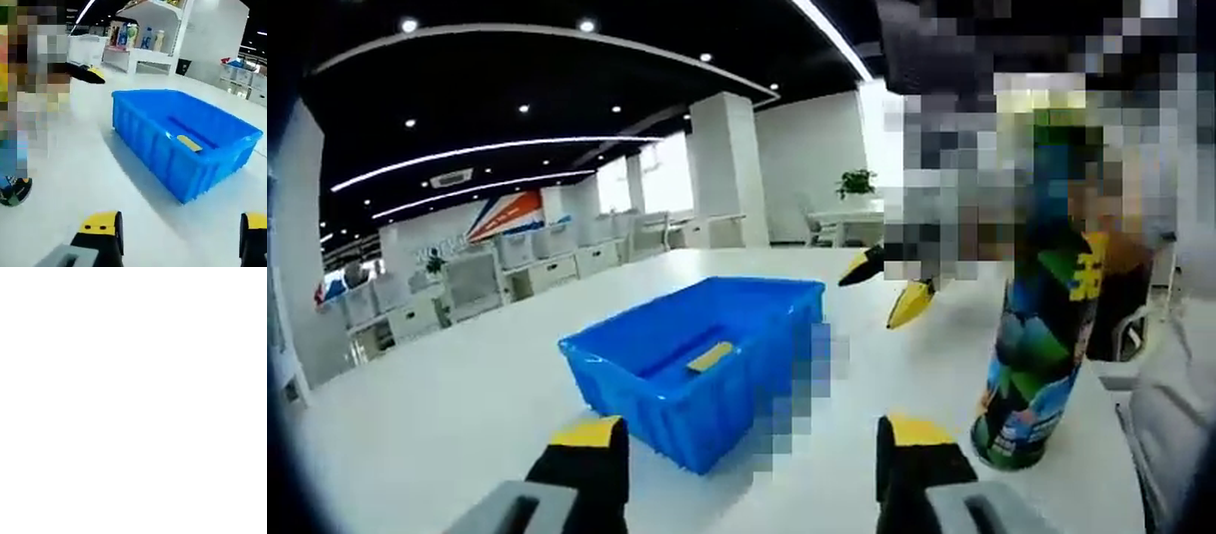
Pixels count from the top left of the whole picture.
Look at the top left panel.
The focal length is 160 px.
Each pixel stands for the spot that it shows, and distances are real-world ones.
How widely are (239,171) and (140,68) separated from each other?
1.230 m

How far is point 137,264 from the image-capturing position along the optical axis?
0.111 meters

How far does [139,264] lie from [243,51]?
20.806 ft

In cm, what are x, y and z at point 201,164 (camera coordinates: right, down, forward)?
(5.9, 2.8, 13.5)

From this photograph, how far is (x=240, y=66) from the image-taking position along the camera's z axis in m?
2.007

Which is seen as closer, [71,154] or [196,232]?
[196,232]

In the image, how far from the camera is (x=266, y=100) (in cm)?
160.4

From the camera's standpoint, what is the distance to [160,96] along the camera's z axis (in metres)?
0.341

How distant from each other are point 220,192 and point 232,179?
0.130 feet

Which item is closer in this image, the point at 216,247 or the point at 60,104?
the point at 216,247

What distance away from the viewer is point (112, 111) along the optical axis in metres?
0.305

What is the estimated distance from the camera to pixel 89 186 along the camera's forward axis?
195mm

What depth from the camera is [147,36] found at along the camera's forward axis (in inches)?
48.05

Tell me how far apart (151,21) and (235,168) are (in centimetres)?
139.5

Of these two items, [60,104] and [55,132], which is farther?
[60,104]

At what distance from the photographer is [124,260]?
11.5 centimetres

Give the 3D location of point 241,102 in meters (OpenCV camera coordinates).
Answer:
(0.547, -0.166, 0.700)
